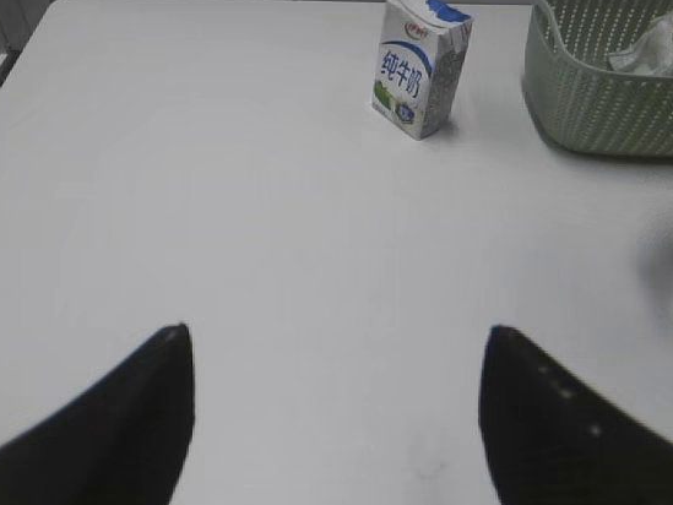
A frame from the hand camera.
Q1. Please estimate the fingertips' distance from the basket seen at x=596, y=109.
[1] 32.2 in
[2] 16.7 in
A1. [2]

